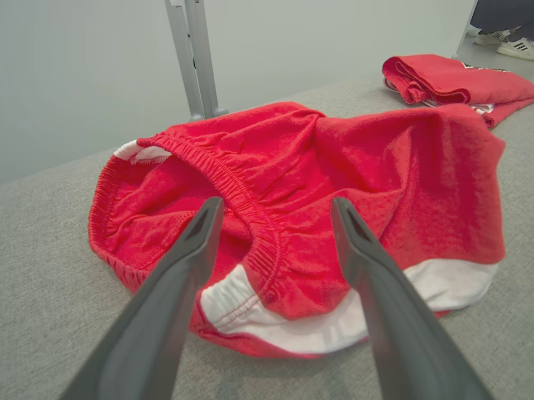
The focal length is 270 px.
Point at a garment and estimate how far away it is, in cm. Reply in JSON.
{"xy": [278, 157], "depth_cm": 20.0}
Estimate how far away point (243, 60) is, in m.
0.66
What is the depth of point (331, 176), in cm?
19.5
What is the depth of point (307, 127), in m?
0.20
